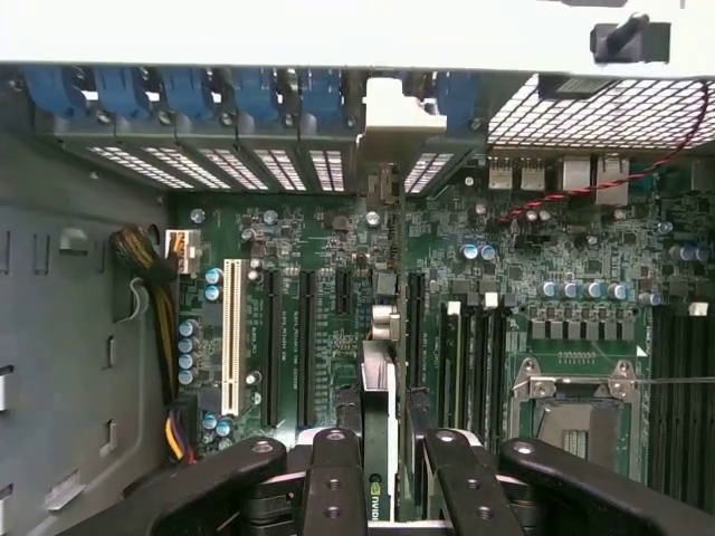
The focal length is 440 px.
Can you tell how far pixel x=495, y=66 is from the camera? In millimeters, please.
104 mm
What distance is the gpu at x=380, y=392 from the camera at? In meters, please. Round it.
0.14 m
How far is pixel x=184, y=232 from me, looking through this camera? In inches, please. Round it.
9 in
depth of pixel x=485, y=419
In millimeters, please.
253 mm
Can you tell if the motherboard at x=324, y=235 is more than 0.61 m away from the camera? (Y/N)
N
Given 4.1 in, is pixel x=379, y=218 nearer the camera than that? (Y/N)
N
